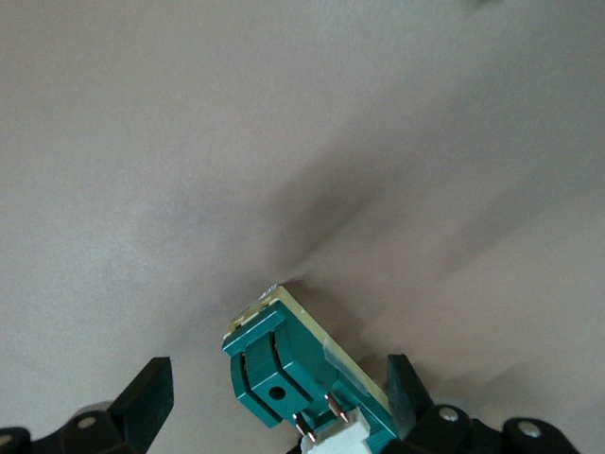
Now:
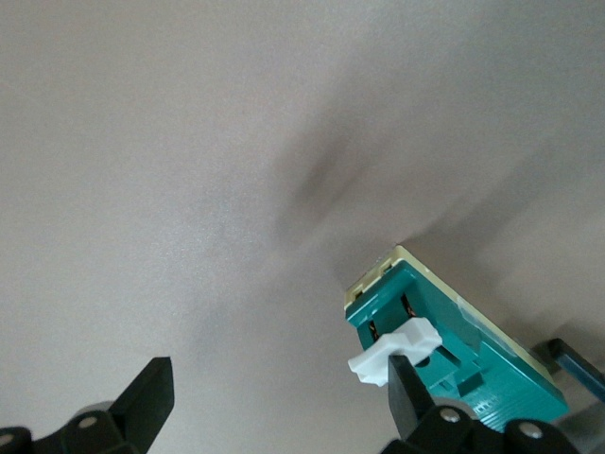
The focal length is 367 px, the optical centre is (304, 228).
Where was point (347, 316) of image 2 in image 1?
[224, 345]
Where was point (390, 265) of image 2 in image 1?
[268, 303]
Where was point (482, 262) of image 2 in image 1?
[351, 309]
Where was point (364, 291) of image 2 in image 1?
[242, 324]
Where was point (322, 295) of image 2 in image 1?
[208, 322]
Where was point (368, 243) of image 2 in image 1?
[254, 280]
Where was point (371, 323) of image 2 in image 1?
[242, 355]
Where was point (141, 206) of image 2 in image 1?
[37, 215]
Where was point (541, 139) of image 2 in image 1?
[404, 213]
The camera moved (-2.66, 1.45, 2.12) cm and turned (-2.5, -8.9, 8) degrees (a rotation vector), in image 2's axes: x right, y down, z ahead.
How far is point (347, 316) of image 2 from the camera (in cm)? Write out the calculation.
In image 1: (224, 345)
Lens distortion: small
Corrected for the turn = (224, 345) rotated by (2.5, 8.9, -8) degrees = (298, 331)
Parallax in x = 298 - 347 = -49 px
Pixels from centre = 298 - 304 = -6 px
Depth = (focal length * move right - pixels from centre * move ahead) / parallax = (367 * (-2.66) - (-6) * 2.12) / (-49) = (-976.22 - (-12.72)) / (-49) = -963.5 / (-49) = 19.7 cm
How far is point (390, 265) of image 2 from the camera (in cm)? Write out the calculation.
In image 1: (268, 303)
Lens distortion: small
Corrected for the turn = (268, 303) rotated by (2.5, 8.9, -8) degrees = (335, 287)
Parallax in x = 335 - 390 = -55 px
Pixels from centre = 335 - 304 = 31 px
Depth = (focal length * move right - pixels from centre * move ahead) / parallax = (367 * (-2.66) - 31 * 2.12) / (-55) = (-976.22 - 65.72) / (-55) = -1041.94 / (-55) = 18.9 cm
